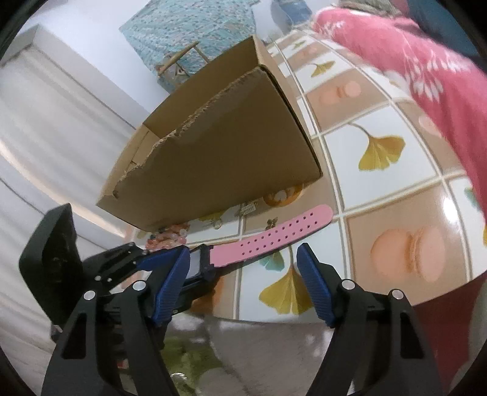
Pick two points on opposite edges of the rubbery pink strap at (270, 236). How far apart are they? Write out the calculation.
Real size ≈ 1.9 cm
Edges: (268, 229), (276, 249)
Apparent size = √((276 - 268)² + (249 - 229)²) = 22 px
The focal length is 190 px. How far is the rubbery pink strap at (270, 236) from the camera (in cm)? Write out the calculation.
Depth = focal length × real size / apparent size = 190 × 1.9 / 22 = 16.4 cm
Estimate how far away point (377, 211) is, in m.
0.112
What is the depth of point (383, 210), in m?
0.108
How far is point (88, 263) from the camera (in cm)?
14.7
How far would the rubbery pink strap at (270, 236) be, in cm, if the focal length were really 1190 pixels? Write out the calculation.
Depth = focal length × real size / apparent size = 1190 × 1.9 / 22 = 102.8 cm
